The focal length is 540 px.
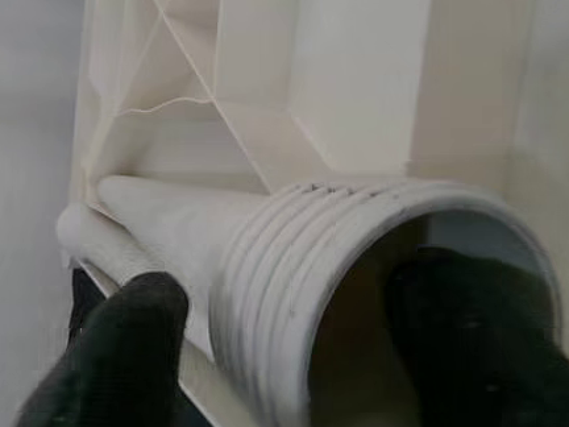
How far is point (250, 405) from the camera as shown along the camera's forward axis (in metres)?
0.085

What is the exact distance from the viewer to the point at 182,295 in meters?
0.090

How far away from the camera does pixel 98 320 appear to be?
7.9cm

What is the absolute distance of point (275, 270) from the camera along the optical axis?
8.3 centimetres

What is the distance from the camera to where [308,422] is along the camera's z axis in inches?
2.98

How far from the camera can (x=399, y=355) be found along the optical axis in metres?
0.084

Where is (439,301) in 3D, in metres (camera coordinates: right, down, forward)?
(0.022, 0.012, 0.077)

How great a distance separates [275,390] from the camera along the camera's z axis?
7.8 cm

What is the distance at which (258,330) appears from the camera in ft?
0.270

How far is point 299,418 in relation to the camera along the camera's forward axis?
0.248ft

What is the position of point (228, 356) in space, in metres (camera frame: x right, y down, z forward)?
(-0.010, 0.024, 0.090)
